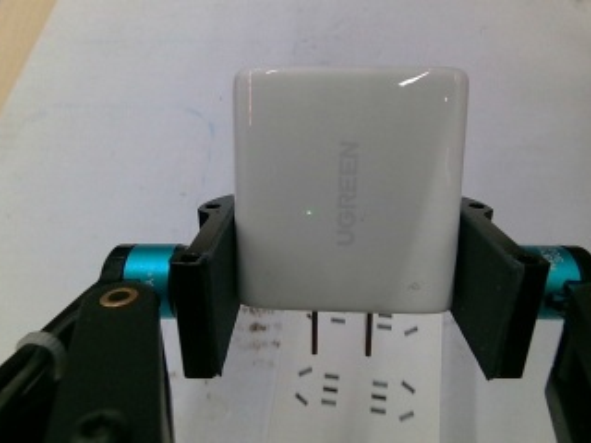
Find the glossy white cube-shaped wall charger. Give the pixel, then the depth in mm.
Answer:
[351,191], 92 mm

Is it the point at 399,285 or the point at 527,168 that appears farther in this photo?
the point at 527,168

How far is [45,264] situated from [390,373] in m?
0.254

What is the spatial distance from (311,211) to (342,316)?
14.2cm

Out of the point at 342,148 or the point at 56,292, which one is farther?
the point at 56,292

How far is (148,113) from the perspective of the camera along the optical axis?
34.3 centimetres

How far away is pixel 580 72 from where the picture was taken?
0.300 meters

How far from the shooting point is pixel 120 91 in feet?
1.177

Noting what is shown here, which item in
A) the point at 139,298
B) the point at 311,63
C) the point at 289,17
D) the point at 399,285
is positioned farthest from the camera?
the point at 289,17

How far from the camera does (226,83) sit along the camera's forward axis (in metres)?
0.345

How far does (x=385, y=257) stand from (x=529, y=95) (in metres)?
0.279

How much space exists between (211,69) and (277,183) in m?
0.298

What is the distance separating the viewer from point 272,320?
256 millimetres

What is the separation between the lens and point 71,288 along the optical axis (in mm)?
285

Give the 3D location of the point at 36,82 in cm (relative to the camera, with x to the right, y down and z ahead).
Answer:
(-24.4, -13.1, 37.7)

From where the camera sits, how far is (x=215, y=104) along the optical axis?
0.337 meters

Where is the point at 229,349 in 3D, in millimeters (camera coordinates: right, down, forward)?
(-41, 81, 252)

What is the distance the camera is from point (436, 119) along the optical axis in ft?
0.287
